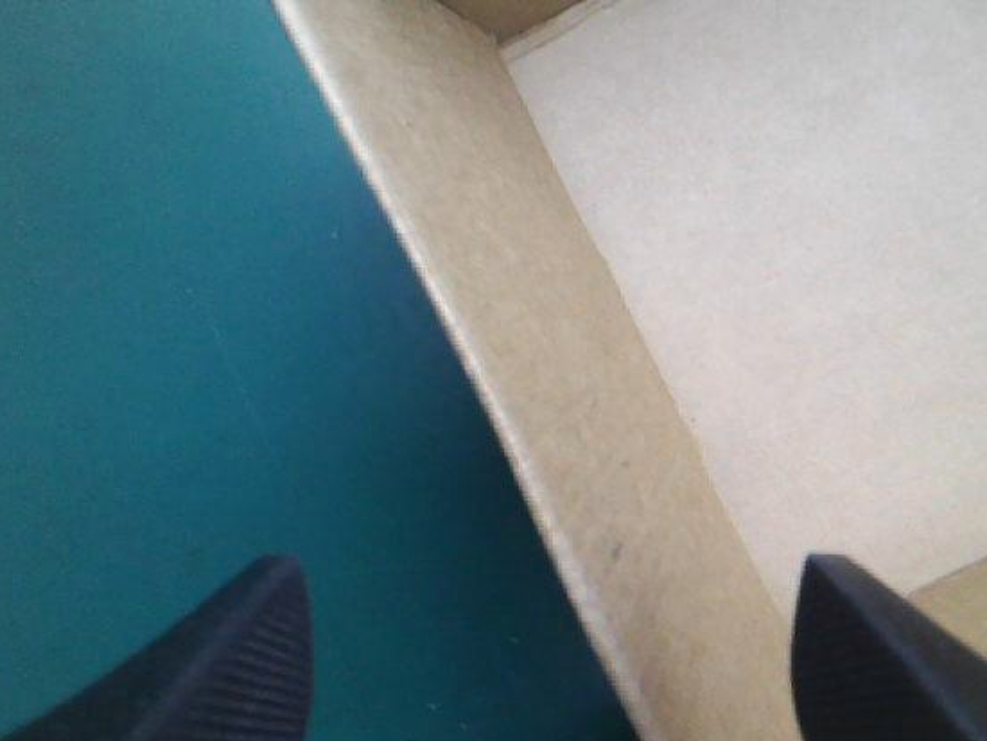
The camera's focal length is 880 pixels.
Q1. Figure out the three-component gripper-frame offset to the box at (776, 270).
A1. right 5.9 cm, then up 1.8 cm, then forward 12.8 cm

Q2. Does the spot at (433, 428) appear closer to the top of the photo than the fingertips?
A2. yes

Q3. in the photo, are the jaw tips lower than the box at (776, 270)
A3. yes

